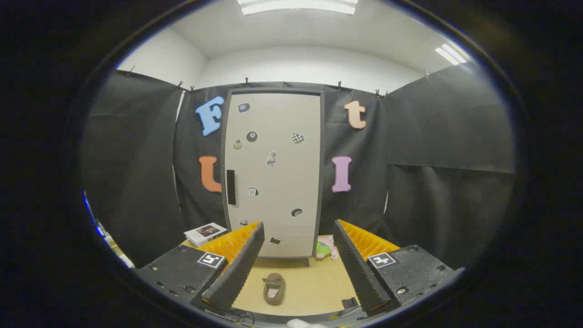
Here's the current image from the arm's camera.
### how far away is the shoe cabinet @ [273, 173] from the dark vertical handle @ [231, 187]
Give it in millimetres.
173

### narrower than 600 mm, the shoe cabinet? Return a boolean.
true

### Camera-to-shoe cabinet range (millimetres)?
548

